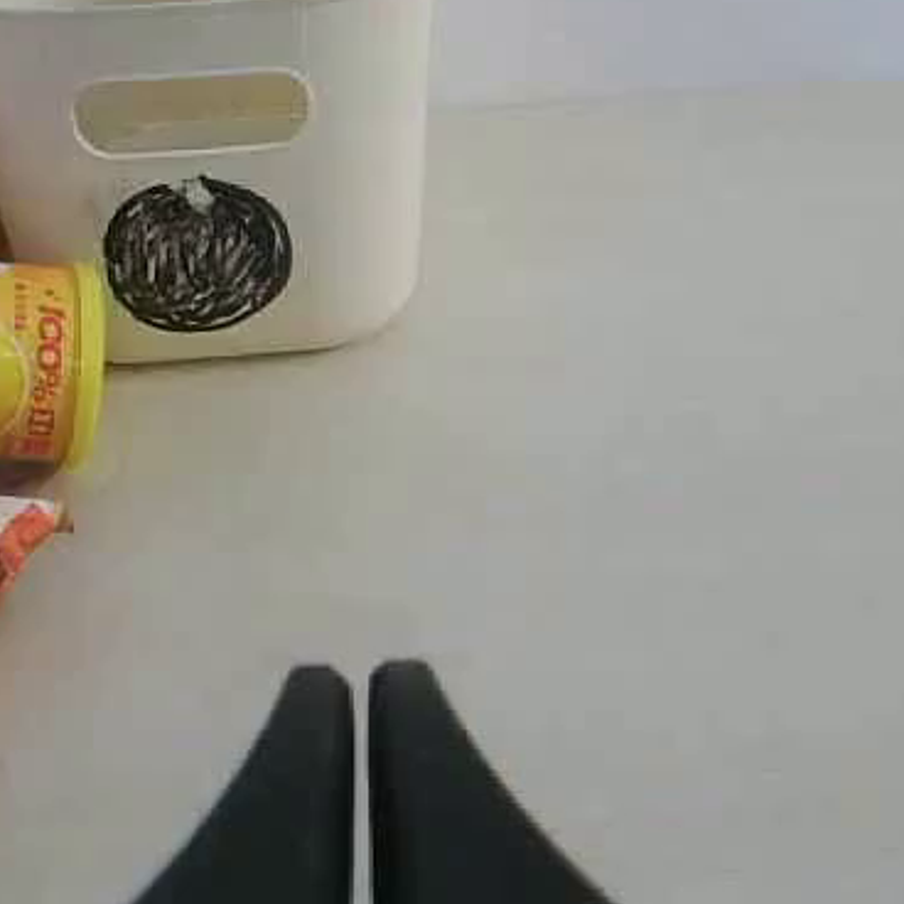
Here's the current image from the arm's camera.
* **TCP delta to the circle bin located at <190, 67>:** left 52 mm, up 43 mm and forward 305 mm
